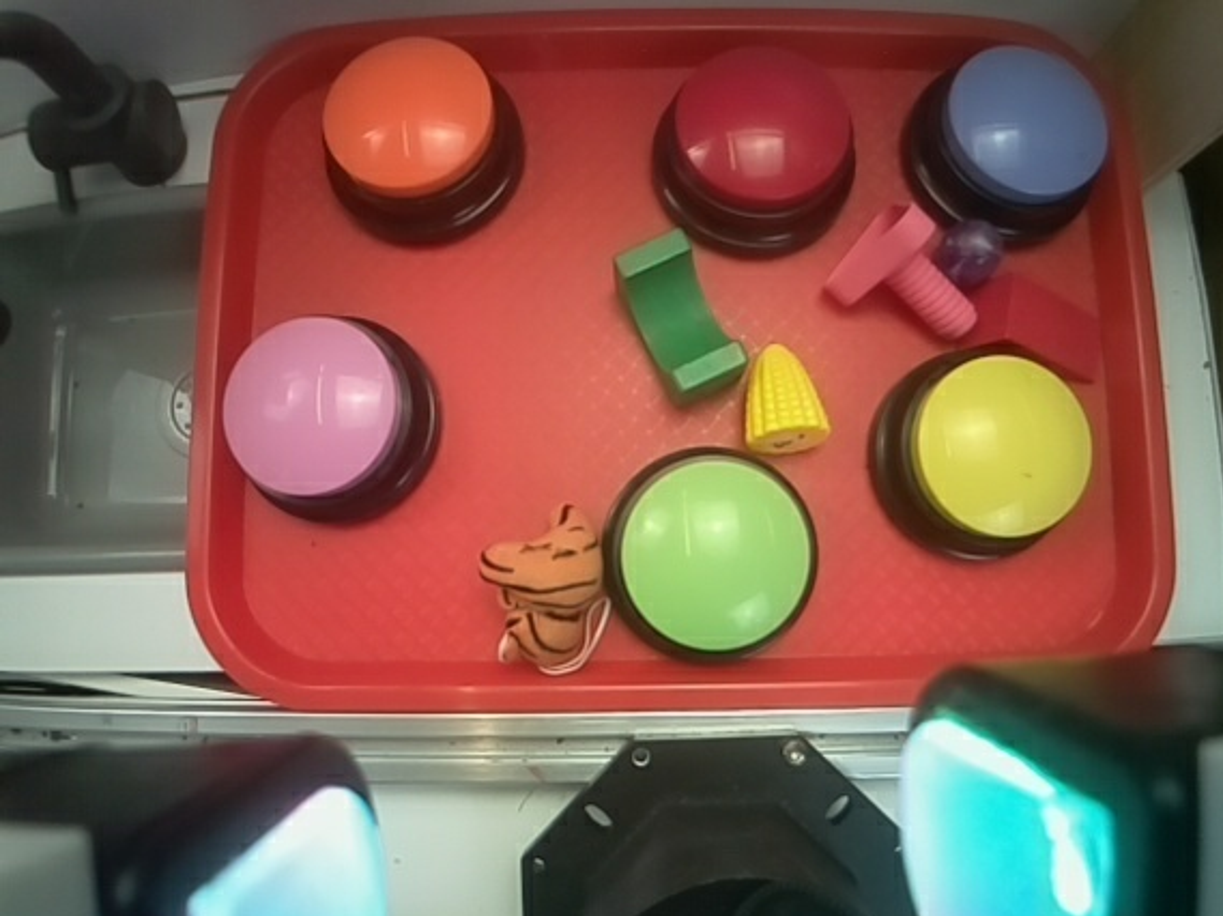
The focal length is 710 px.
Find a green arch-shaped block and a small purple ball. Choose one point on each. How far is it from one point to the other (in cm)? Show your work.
Green arch-shaped block: at (682, 317), depth ≈ 29.3 cm
Small purple ball: at (972, 256), depth ≈ 28.3 cm
Offset across the image ≈ 12.1 cm
Depth offset = 29.3 − 28.3 = 1.0 cm
Straight-line distance = √(offset across the image² + depth offset²) = √(12.1² + 1.0²) = 12.1 cm
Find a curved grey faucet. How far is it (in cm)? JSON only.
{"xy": [87, 110], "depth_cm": 28.9}
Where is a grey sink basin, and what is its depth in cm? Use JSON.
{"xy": [97, 431], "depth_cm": 31.5}
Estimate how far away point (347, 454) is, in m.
0.28
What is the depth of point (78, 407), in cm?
31.6
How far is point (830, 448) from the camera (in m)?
0.30
